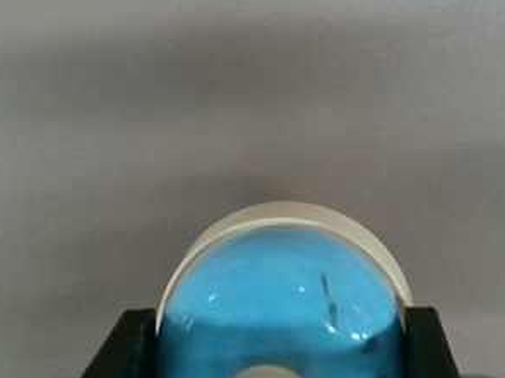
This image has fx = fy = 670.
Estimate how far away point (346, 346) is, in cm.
13.6
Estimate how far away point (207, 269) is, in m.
0.15
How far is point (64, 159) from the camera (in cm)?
24.7
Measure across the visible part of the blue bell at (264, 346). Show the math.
Physical size ≈ 5.3 cm
Opposite edges: (159, 340), (402, 355)
Size in the image = √((402 - 159)² + (355 - 340)²) = 243 px
